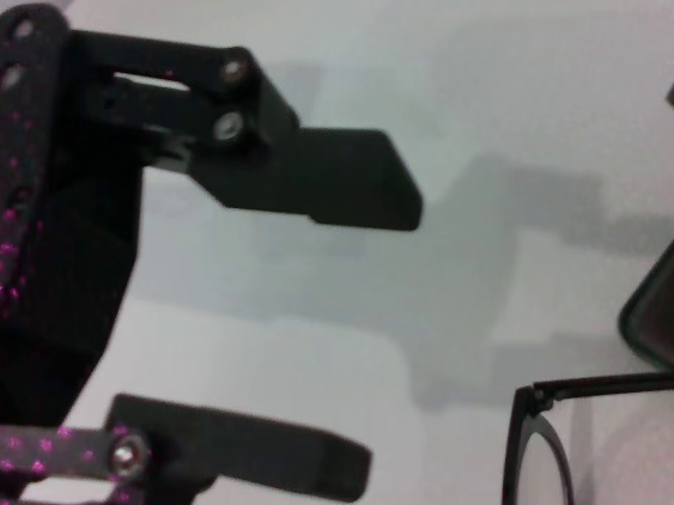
How far back is pixel (289, 315) relative to pixel (659, 133), as seen by the camera? Tell me briefly. Close to 5.5 centimeters.
How far away from the viewer does pixel (565, 457) sit? Tell me briefly. About 20.9 centimeters from the camera.
Say the depth of pixel (636, 484). Tell me briefly. 19.9 centimeters or so.
camera to pixel (596, 182) distance pls
Tell me briefly. Roughly 24.1 centimeters.
How far does pixel (466, 5) lie from the point of view of this shot? Tell me briefly. 30.4 centimeters.
Give me the range from the camera to pixel (584, 257). Tell me briefly. About 23.2 centimeters.
For the log: distance between pixel (584, 257) and pixel (659, 133)? Tell me briefly. The distance is about 4.8 centimeters.
Can you measure pixel (466, 5) to pixel (565, 457)? Tell me briefly. That's roughly 18.9 centimeters.
